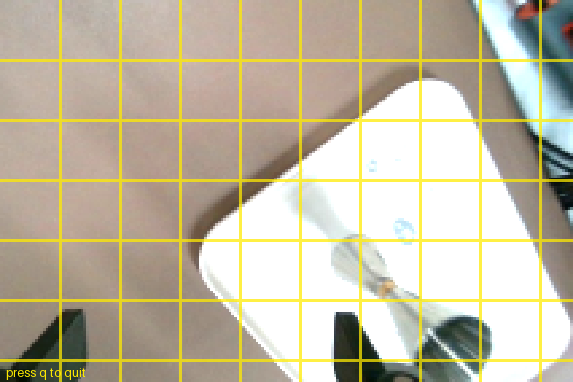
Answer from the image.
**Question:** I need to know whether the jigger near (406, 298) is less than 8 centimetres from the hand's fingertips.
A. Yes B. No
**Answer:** B. No

